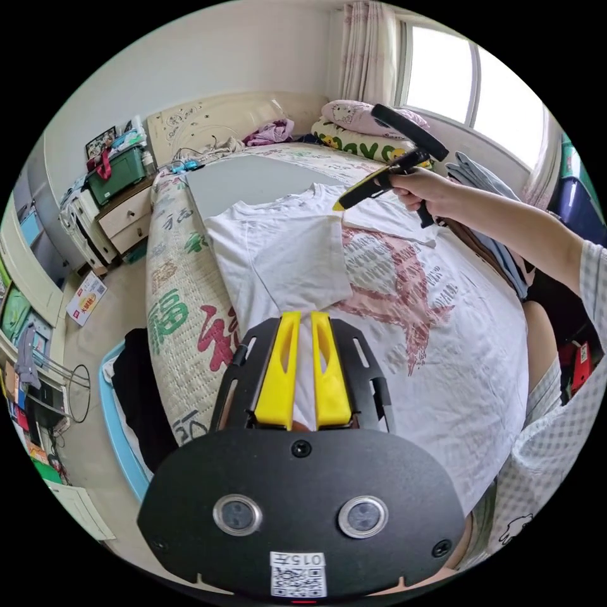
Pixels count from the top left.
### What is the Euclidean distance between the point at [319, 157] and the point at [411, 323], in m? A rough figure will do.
1.06 m

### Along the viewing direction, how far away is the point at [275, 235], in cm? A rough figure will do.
31 cm

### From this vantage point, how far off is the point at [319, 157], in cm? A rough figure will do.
79 cm

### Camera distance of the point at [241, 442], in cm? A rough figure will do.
5 cm

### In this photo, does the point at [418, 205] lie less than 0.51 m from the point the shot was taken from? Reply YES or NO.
YES

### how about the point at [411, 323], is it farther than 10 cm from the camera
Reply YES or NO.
YES

